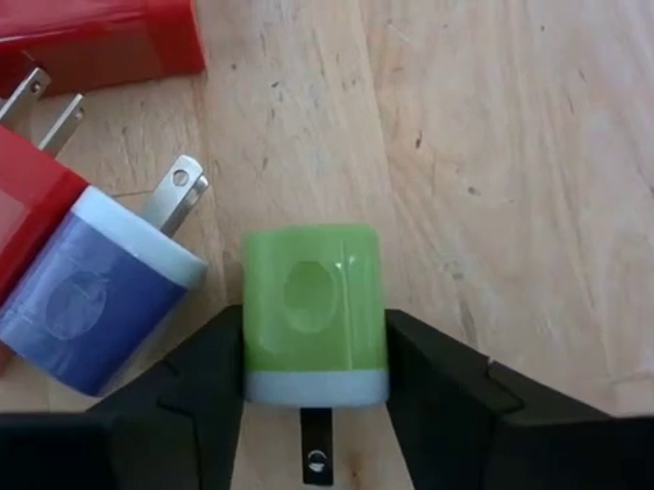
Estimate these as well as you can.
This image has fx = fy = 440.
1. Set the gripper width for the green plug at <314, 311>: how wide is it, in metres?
I'd estimate 0.028 metres.
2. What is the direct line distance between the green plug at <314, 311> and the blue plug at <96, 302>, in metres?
0.041 metres or so.
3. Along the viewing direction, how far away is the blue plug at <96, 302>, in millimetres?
It's about 83 millimetres away.
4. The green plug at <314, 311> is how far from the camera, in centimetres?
Its depth is about 8.2 centimetres.
